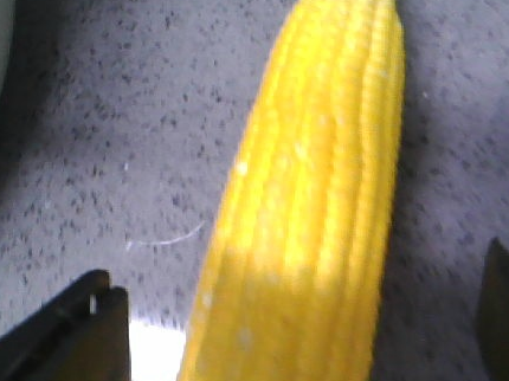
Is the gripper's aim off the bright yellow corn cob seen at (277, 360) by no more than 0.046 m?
Yes.

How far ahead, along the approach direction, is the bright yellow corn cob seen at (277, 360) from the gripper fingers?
1.6 cm more.

